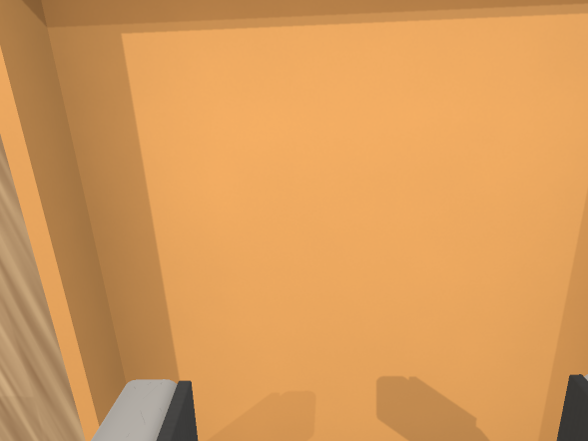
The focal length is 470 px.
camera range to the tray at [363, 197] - 5.2 inches
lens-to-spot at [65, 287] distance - 4.8 inches
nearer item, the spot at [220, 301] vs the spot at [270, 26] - the spot at [270, 26]
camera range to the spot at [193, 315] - 5.8 inches
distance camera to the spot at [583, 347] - 5.8 inches
